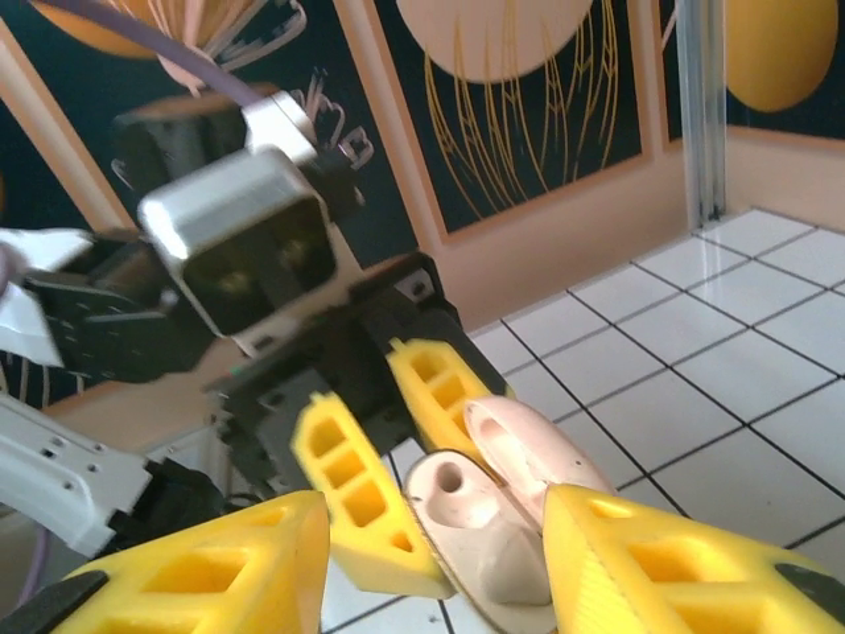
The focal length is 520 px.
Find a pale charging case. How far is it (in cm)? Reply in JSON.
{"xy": [479, 522], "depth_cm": 12.8}
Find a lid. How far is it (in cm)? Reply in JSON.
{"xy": [520, 443], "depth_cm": 12.3}
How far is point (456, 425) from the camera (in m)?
0.15
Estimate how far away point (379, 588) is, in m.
0.15
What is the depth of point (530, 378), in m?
0.59
